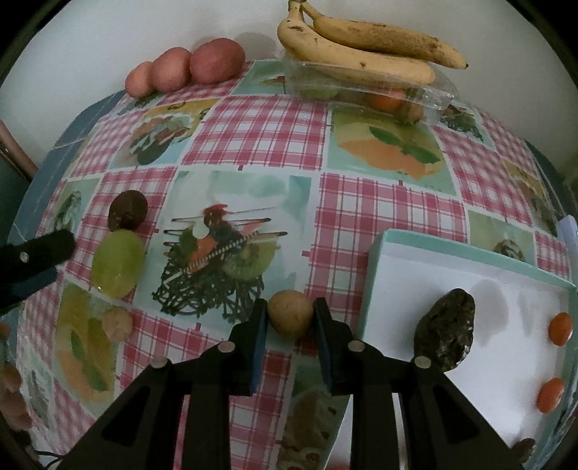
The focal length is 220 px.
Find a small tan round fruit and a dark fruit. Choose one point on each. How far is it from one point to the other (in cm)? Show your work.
Small tan round fruit: pixel (289, 309), depth ≈ 10.3 cm
Dark fruit: pixel (129, 208), depth ≈ 13.4 cm
Gap in the image plane ≈ 13.4 cm
Depth gap = 13.4 - 10.3 = 3.1 cm
Total distance = √(gap in the image plane² + depth gap²) = √(13.4² + 3.1²) = 13.8 cm
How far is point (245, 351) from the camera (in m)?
0.074
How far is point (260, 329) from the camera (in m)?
0.091
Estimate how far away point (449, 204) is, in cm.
14.2
